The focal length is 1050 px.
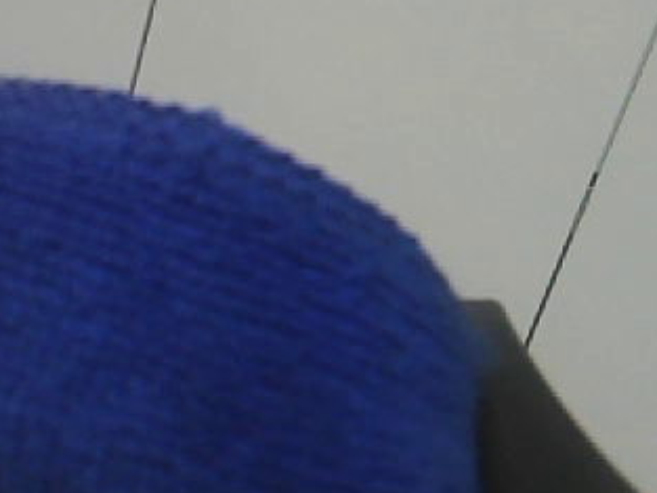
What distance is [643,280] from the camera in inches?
26.98

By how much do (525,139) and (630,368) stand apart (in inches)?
6.91

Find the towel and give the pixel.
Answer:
(78, 313)

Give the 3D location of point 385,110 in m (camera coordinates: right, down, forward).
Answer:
(0.037, -0.090, 0.692)

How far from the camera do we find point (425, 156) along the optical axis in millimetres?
698

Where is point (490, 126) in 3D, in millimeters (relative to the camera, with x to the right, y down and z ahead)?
(105, -77, 674)

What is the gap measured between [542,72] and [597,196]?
9.0 centimetres

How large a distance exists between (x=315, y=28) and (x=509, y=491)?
2.053 ft

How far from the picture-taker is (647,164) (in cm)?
65.1

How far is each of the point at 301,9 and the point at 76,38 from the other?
17.2 centimetres

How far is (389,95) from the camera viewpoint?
0.69 m

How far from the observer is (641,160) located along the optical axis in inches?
25.66

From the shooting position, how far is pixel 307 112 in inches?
27.98

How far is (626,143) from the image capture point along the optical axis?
2.134 ft

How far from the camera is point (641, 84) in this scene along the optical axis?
63.2cm
